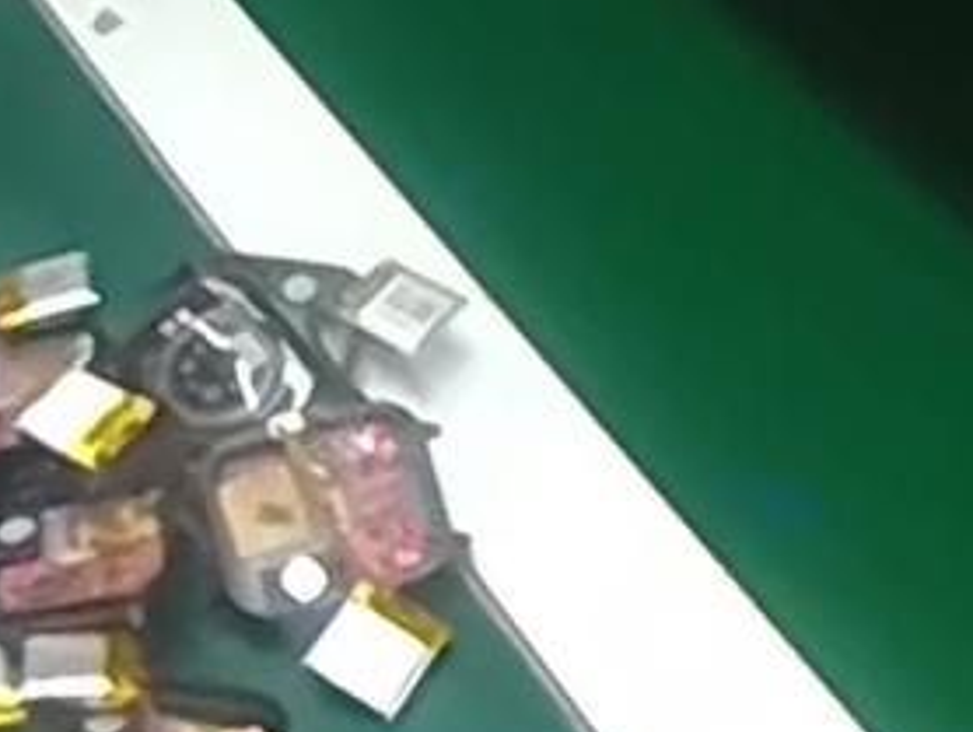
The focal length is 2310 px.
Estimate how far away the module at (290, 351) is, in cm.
45.5
